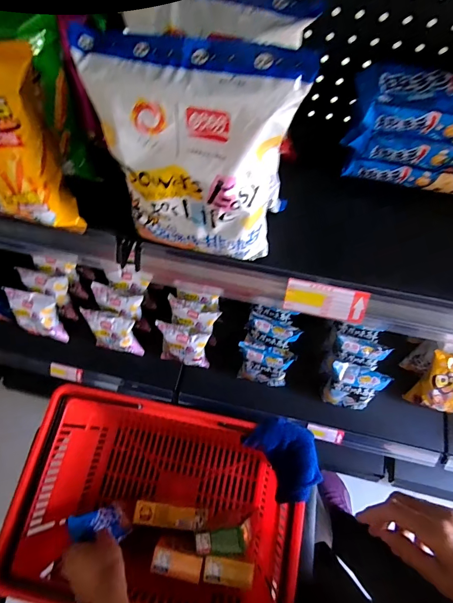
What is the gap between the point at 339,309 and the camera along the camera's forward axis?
0.410 metres

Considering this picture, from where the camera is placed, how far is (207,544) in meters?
0.613

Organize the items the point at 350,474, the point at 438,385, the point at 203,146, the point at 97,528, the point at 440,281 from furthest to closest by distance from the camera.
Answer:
the point at 350,474 → the point at 438,385 → the point at 440,281 → the point at 97,528 → the point at 203,146

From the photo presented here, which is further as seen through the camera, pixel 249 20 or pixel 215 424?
pixel 215 424

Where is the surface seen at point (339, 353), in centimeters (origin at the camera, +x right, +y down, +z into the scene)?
(27.2, 12.5, 84.5)

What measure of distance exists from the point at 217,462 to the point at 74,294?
591 millimetres

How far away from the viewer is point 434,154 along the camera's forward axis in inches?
15.26

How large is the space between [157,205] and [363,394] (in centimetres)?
69.8

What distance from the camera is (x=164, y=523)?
692 mm

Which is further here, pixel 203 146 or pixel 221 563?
pixel 221 563

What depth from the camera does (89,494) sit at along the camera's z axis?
78.2 centimetres

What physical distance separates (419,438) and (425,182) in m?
0.740

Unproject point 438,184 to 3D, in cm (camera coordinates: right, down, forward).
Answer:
(25.6, -14.1, 42.3)

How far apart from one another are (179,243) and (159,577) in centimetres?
63.5

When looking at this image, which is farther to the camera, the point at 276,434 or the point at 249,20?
the point at 276,434

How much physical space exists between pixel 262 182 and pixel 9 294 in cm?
82.2

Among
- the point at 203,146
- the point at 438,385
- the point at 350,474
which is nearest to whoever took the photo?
the point at 203,146

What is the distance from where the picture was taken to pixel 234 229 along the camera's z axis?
0.344 meters

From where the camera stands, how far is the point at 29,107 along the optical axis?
1.021ft

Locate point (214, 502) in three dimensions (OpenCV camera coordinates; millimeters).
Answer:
(-28, 455, 792)

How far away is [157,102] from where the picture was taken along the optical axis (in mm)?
252

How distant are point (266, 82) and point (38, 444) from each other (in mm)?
668

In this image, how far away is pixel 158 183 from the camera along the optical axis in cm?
30.2
